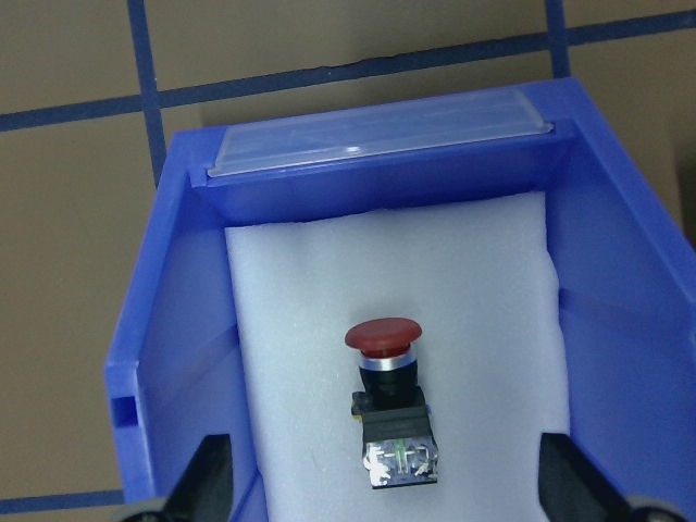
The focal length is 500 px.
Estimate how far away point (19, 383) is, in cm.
31.5
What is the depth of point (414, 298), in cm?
27.0
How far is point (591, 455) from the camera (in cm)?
24.7
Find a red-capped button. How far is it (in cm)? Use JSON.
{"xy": [385, 337], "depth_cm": 23.7}
